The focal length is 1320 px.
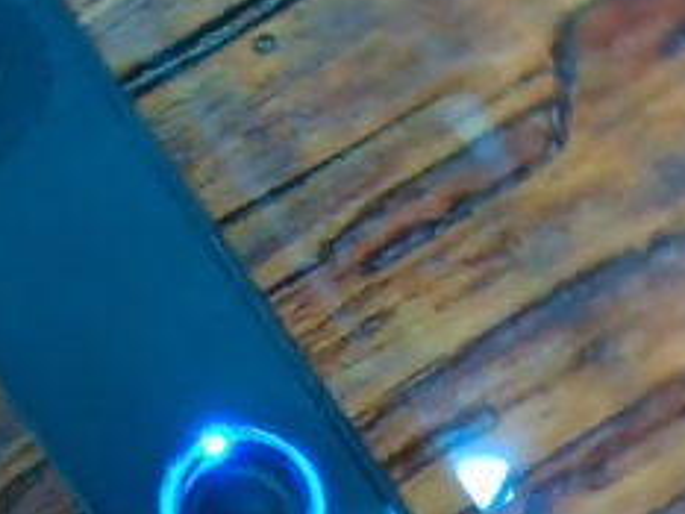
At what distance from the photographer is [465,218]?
339 millimetres

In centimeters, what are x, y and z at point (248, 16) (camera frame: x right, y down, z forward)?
(-2.4, -6.1, 33.4)

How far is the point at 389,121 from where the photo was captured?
33.7cm

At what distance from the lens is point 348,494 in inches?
11.59

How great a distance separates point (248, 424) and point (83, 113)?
0.077 meters

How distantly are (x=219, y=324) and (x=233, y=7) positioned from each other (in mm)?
90

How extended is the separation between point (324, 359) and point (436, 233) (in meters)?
0.044

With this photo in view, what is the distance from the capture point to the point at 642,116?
33.4 centimetres

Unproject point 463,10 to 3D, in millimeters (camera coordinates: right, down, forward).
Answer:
(30, -62, 332)

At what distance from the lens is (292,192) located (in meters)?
0.340

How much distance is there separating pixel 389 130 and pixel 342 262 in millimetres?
36

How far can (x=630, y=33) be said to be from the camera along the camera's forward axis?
33.1 cm

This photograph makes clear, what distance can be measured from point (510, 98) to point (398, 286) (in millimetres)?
56

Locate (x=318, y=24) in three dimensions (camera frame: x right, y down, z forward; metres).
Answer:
(-0.006, -0.059, 0.334)

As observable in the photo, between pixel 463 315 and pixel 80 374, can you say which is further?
pixel 463 315

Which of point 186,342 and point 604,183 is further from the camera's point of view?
point 604,183

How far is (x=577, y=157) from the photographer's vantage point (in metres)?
0.336

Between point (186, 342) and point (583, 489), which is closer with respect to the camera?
point (186, 342)

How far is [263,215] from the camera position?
341 millimetres

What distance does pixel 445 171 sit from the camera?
13.30 inches
